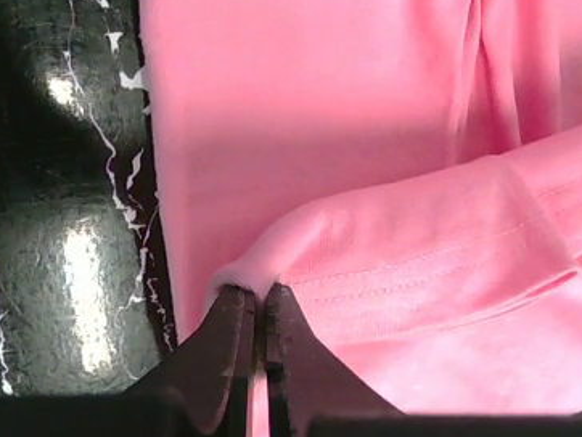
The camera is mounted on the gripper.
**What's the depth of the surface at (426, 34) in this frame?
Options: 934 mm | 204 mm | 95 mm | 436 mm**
204 mm

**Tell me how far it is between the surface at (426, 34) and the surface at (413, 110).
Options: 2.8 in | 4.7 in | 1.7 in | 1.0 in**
1.0 in

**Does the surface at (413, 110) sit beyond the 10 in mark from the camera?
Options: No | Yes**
No

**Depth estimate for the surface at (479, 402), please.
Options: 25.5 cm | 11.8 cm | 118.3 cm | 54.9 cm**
25.5 cm

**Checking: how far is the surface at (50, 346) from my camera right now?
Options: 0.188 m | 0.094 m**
0.188 m

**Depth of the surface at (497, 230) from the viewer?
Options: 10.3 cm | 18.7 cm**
18.7 cm

